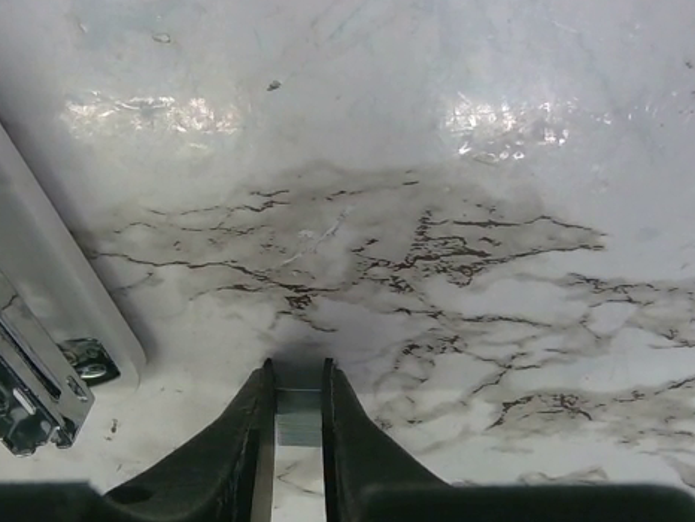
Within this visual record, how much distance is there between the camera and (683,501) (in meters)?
0.034

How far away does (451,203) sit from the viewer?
0.122 meters

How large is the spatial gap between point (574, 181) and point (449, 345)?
0.156 ft

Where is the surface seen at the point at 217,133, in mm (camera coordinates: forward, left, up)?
(115, 25, 25)

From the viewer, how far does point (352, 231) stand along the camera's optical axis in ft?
0.412

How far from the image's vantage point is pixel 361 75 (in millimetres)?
108

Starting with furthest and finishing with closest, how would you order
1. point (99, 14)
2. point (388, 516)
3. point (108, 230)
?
point (108, 230) → point (99, 14) → point (388, 516)

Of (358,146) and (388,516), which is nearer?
(388,516)

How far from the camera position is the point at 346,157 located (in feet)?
0.383

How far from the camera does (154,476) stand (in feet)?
0.256

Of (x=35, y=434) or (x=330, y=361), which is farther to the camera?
(x=330, y=361)

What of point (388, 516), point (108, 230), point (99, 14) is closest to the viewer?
point (388, 516)

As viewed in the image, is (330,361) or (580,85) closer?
(580,85)

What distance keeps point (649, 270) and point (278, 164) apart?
8.3 centimetres

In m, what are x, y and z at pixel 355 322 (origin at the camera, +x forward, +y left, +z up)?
(0.139, -0.002, -0.015)

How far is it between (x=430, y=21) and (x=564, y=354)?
0.276 feet

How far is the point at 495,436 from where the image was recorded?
159 millimetres

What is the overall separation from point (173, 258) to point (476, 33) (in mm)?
77

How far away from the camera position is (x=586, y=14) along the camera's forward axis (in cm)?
10.2

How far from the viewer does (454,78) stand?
108mm

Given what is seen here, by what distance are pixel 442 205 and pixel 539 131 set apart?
0.075 feet

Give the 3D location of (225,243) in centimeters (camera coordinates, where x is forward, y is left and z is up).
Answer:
(12.8, 2.7, 0.4)

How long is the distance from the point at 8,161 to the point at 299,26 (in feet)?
0.210
